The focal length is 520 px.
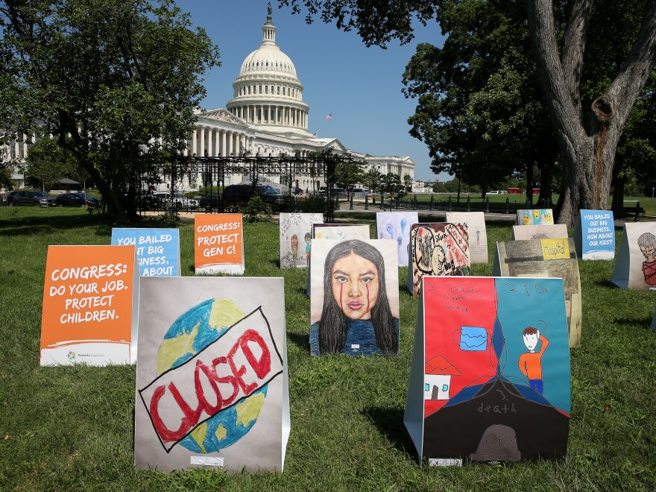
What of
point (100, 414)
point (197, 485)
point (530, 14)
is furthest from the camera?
point (530, 14)

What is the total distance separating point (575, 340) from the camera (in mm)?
5660

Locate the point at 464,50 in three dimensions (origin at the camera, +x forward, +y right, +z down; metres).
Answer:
(27.88, 7.27, -10.46)

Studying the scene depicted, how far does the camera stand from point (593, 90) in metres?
20.8

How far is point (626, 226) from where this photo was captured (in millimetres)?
8469

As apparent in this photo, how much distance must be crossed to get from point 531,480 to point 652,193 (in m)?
71.2

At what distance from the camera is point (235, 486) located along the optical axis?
311 centimetres

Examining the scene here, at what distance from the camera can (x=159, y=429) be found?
10.7 feet

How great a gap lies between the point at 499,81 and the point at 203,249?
694 inches

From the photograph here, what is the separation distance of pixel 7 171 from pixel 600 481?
37.0 meters

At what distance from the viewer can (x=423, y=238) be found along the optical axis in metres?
8.01

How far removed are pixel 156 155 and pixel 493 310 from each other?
18.3 m

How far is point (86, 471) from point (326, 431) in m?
1.60

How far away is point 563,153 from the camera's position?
16.3 m

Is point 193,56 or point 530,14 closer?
point 530,14

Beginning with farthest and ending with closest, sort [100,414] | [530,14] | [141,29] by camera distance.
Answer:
[141,29]
[530,14]
[100,414]

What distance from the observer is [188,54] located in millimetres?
18938

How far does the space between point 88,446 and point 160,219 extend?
20.6 meters

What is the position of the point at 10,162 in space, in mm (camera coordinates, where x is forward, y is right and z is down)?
(19375, -11810, -3087)

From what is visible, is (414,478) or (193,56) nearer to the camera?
(414,478)

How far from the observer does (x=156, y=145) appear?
19609mm

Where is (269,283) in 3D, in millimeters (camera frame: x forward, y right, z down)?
(3326, -373, 240)

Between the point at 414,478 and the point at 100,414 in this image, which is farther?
the point at 100,414
